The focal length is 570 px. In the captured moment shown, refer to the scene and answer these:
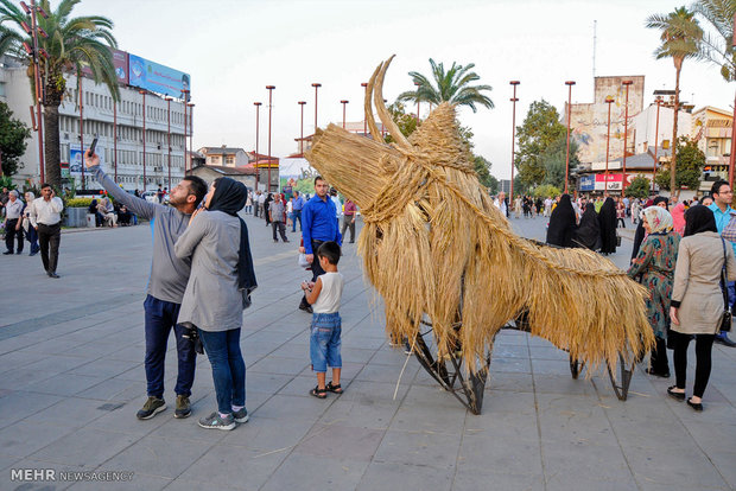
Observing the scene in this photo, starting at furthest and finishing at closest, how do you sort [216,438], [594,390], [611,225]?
[611,225], [594,390], [216,438]

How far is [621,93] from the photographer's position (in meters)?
68.4

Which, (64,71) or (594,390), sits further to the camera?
(64,71)

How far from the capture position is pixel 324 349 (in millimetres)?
4508

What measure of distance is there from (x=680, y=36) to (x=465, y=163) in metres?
22.3

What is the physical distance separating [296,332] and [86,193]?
2894cm

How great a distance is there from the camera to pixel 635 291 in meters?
4.29

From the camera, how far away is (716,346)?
634 centimetres

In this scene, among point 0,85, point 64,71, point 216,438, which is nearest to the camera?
point 216,438

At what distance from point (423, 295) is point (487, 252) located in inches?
21.2

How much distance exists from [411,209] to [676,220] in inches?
279

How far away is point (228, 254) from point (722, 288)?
12.7ft

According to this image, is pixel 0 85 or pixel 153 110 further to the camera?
pixel 153 110

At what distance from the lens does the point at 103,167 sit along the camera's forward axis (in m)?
4.18

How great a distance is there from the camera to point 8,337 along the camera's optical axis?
612 cm

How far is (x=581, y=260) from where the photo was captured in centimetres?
428

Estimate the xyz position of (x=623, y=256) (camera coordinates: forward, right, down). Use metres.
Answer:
(15.57, 7.02, 0.31)

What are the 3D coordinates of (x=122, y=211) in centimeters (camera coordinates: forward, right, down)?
(2609, -1127, -156)

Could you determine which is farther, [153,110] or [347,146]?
[153,110]

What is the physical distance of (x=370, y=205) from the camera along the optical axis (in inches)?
157

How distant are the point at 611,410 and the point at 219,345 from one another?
295cm

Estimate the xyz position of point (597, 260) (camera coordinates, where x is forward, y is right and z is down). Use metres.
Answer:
(4.36, 1.77, 0.11)

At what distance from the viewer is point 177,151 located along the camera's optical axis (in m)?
74.8
